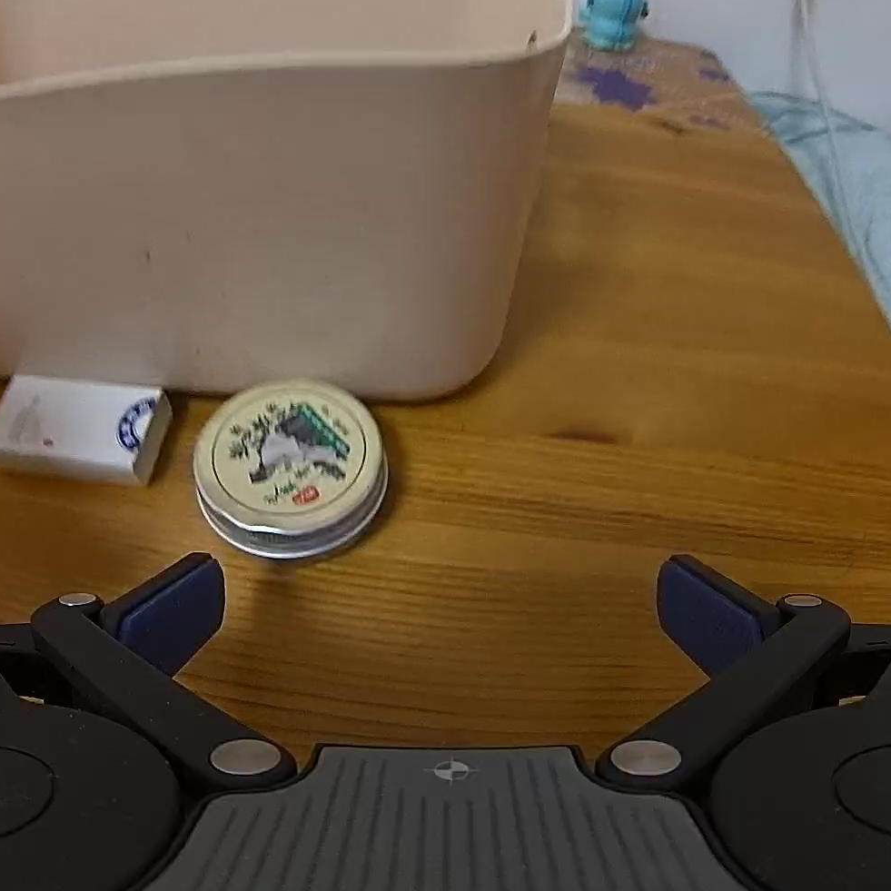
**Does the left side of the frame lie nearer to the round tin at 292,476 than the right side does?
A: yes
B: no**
A

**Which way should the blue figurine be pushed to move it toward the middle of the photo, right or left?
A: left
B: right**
A

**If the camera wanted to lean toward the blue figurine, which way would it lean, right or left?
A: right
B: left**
A

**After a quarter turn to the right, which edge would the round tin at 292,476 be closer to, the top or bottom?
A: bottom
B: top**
B

